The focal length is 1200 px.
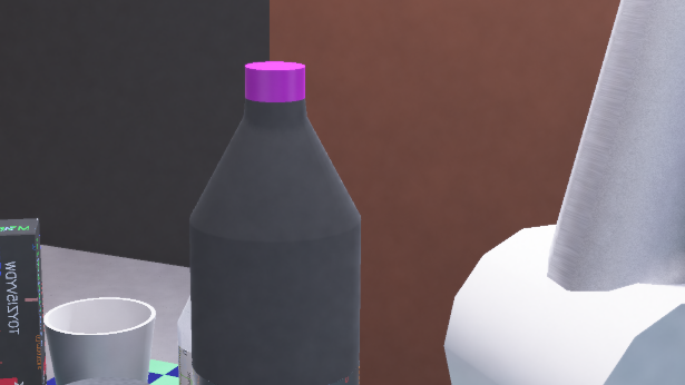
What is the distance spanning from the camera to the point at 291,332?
590 mm

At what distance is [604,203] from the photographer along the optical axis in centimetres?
51.0

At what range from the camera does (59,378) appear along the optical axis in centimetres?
88.3

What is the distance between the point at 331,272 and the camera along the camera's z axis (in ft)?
1.947

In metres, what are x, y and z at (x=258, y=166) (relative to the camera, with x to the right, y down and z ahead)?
(-0.041, -0.013, 0.588)

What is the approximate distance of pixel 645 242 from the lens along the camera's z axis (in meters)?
0.500

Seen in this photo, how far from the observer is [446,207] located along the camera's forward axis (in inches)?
50.31

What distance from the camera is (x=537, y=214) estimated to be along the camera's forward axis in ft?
4.060

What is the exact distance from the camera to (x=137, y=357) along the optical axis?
2.890 feet

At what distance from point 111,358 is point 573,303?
449mm

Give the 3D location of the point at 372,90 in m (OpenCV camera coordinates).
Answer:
(0.032, -0.109, 1.283)
